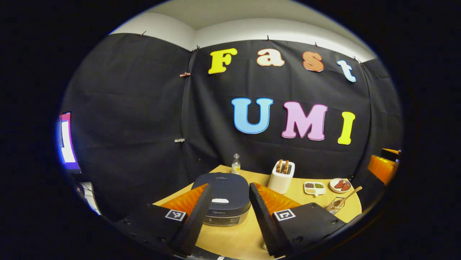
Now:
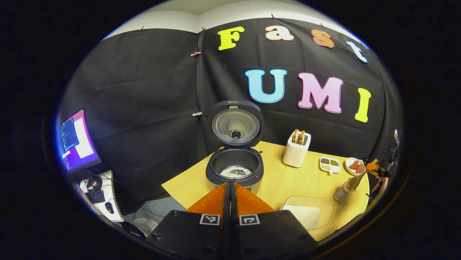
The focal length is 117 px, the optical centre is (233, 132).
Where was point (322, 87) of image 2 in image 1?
[306, 116]
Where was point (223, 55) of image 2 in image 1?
[211, 79]
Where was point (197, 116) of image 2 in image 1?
[180, 142]
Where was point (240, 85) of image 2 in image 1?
[225, 114]
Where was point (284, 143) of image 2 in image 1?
[268, 173]
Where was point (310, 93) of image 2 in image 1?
[294, 123]
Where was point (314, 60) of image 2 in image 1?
[300, 88]
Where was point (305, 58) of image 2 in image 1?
[292, 86]
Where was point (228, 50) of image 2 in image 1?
[218, 75]
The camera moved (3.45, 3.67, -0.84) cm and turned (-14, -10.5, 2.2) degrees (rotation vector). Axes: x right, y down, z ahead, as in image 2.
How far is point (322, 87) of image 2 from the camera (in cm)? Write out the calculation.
In image 1: (306, 116)
Lens distortion: too large to triangulate
Depth by eye ≈ 57.1 cm
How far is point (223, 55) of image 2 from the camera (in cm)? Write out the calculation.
In image 1: (211, 79)
Lens distortion: too large to triangulate
Depth by eye ≈ 84.9 cm
